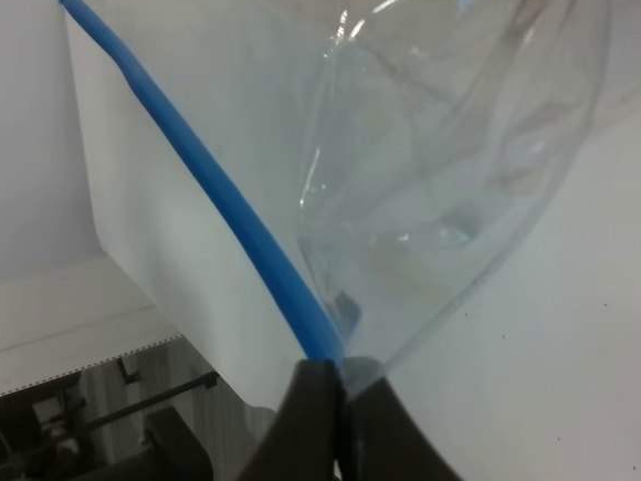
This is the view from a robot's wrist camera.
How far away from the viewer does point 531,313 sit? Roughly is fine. The depth is 28 centimetres.
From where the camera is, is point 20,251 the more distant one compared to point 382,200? yes
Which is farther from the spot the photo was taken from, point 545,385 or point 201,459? It would be point 201,459.
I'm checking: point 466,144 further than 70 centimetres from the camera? no
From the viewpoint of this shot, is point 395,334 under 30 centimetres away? no
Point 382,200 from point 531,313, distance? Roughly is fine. Around 9 centimetres, point to point.
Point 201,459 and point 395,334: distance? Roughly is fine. Estimated: 28 centimetres.
